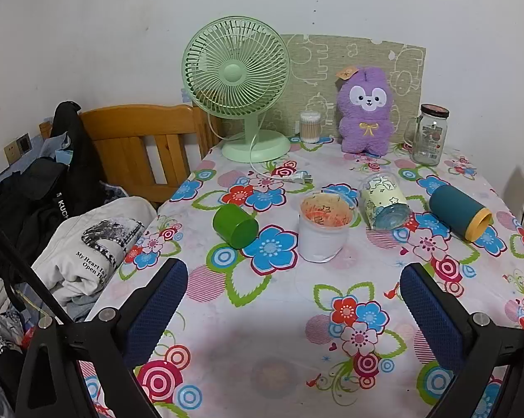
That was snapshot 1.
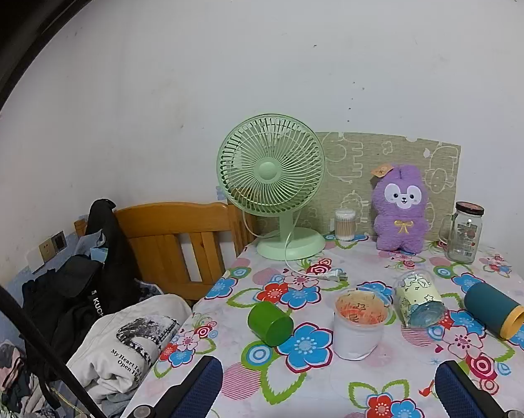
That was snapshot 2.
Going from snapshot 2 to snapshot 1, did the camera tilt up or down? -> down
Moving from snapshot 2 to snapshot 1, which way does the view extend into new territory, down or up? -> down
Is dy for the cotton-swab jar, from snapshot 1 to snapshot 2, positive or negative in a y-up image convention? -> negative
